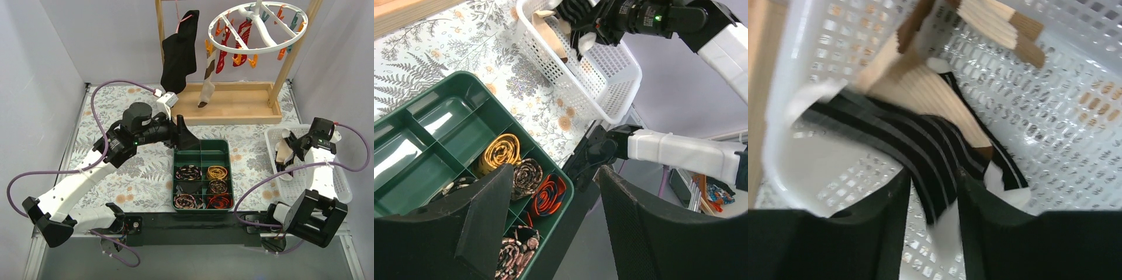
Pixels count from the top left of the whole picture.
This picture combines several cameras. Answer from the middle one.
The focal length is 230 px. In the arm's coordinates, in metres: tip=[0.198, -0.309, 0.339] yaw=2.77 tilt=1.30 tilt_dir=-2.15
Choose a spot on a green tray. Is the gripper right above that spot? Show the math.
Green tray: pixel (433, 117)
Going straight down, the gripper lands at: (445, 203)
Error right in the image ≈ -0.046 m
Error up in the image ≈ 0.146 m
Image right, in the arm's axes = (cos(yaw), sin(yaw)) = (cos(2.77), sin(2.77)) = (-0.932, 0.363)
Image up, in the arm's axes = (-sin(yaw), cos(yaw)) = (-0.363, -0.932)
Move = error right * image right + error up * image up = -0.046 * (-0.932, 0.363) + 0.146 * (-0.363, -0.932) = (-0.010, -0.153) m
Goal = tip + move = (0.198, -0.309) + (-0.010, -0.153) = (0.188, -0.462) m
Length of the move = sqrt((-0.010)^2 + (-0.153)^2) = 0.153 m
Lined up (within 0.02 m)? 0.153 >= 0.02, so no
